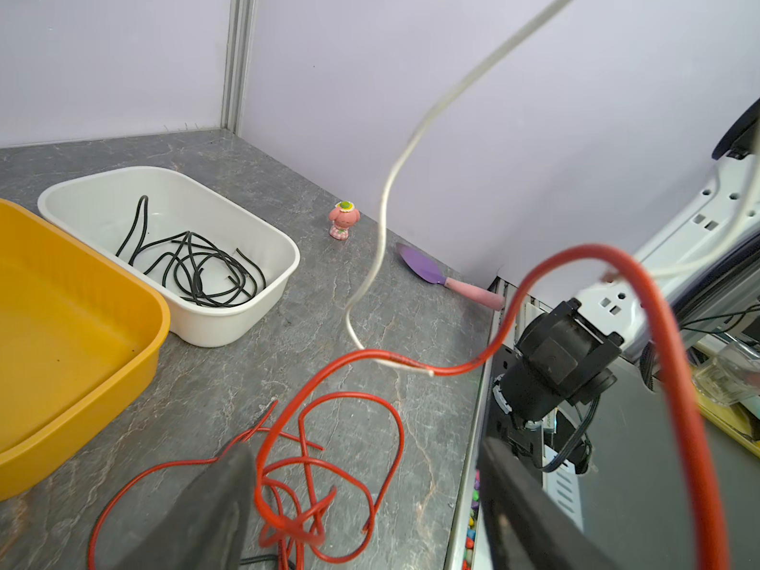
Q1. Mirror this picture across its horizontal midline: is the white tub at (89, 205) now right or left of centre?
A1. left

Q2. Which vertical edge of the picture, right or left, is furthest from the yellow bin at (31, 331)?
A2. right

